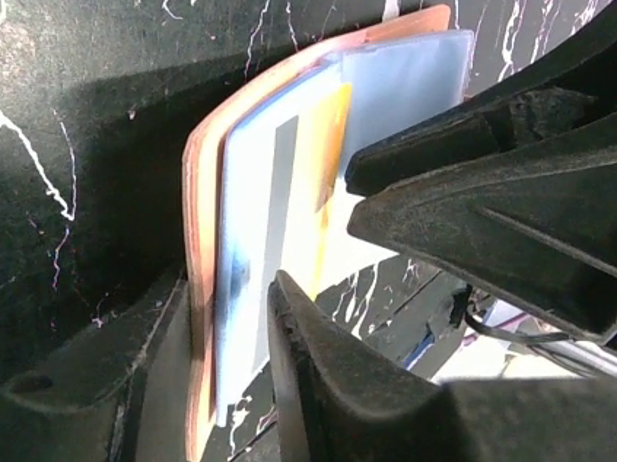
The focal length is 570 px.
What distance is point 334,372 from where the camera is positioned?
0.08 m

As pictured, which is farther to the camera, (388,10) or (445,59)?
(445,59)

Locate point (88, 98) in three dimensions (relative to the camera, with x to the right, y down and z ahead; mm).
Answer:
(-45, -27, 112)

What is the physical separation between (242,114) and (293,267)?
69mm

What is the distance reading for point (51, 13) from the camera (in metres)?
0.10

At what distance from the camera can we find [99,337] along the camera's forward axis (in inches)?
3.63

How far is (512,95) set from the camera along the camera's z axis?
0.587 ft

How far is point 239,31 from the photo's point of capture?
0.462 feet

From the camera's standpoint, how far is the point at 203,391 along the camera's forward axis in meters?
0.16

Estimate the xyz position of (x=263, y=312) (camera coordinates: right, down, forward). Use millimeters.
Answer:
(-14, 25, 179)

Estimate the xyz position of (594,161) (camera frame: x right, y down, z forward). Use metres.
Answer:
(0.071, -0.018, 0.151)

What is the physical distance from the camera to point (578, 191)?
6.44 inches

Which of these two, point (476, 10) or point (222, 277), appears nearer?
point (222, 277)

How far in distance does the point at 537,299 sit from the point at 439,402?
15.7cm

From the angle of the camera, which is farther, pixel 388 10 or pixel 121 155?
pixel 388 10

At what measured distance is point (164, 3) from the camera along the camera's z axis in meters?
0.12

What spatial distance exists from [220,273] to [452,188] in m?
0.07

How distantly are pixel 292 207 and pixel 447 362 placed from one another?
395 mm

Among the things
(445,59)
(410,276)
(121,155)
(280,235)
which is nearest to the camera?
(121,155)

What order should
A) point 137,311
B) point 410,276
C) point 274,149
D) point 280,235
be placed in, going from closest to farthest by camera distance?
point 137,311 < point 274,149 < point 280,235 < point 410,276

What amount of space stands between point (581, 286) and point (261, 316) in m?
0.10

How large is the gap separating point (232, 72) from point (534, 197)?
0.294 ft

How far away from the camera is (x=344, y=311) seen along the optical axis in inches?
10.98
